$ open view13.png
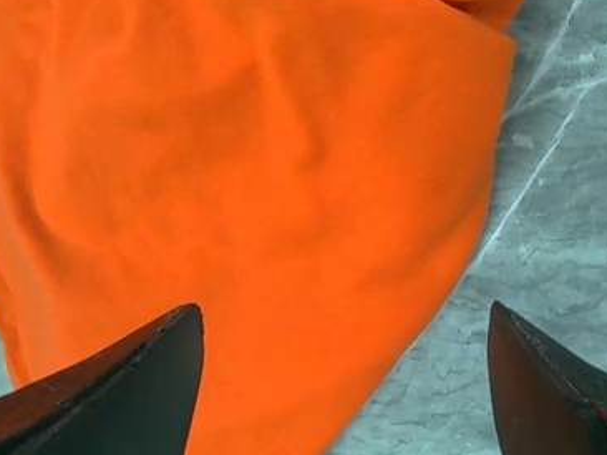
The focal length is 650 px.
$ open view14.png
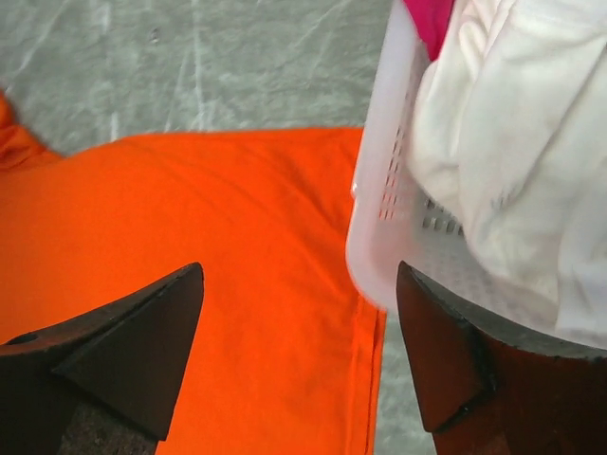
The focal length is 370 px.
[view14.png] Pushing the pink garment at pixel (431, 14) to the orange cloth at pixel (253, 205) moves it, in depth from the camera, farther
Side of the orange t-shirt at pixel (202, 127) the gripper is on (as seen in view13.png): right
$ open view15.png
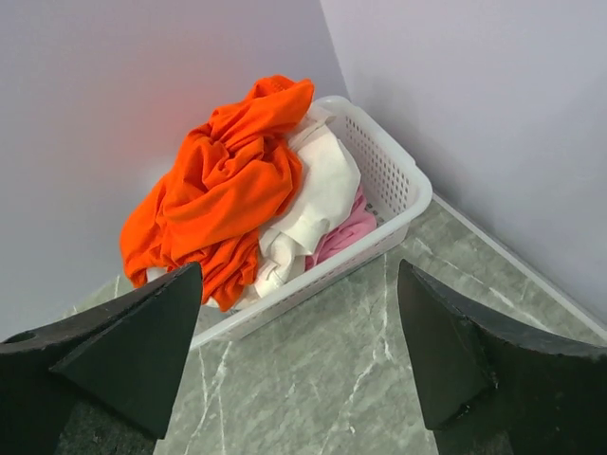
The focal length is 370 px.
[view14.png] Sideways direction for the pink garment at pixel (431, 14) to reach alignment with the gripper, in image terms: left.
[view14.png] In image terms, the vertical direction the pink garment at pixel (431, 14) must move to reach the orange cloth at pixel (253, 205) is down.
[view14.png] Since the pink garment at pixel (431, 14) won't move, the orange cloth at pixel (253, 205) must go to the right in the image to meet it.
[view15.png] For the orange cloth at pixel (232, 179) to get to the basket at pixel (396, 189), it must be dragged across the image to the right.
